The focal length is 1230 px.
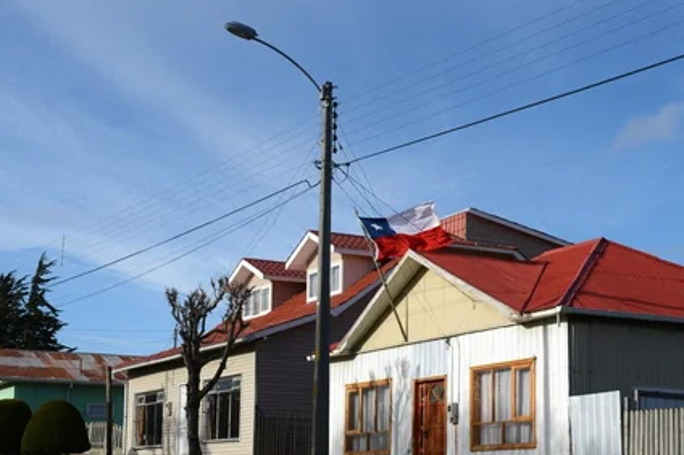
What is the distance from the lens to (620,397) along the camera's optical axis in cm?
1955

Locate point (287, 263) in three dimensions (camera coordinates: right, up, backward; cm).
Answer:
(-169, -114, -3834)

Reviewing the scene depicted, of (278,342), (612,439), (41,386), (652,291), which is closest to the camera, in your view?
(612,439)

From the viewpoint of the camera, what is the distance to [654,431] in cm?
1887

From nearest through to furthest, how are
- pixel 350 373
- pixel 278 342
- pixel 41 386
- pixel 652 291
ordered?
pixel 652 291 < pixel 350 373 < pixel 278 342 < pixel 41 386

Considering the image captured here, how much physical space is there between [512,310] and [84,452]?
2250 centimetres

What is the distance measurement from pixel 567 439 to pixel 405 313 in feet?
20.9

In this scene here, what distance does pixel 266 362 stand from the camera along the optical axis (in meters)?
33.0

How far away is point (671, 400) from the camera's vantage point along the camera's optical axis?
783 inches

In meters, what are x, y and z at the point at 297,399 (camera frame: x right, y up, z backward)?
(-1.21, -4.69, -33.41)

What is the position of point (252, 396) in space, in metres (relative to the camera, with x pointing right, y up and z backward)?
(-2.41, -4.54, -32.92)

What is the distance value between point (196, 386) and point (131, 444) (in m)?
17.6

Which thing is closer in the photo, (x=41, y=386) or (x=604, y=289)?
(x=604, y=289)

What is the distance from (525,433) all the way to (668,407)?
3007 millimetres

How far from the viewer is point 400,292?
86.9ft

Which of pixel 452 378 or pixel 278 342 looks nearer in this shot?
pixel 452 378

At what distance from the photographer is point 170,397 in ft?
127

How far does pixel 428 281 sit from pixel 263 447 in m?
9.20

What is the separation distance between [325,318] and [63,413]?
1858cm

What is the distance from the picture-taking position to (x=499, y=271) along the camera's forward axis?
24873 mm

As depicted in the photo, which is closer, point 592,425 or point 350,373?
point 592,425

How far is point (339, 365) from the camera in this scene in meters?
28.7

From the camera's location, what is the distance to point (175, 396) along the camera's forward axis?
1504 inches
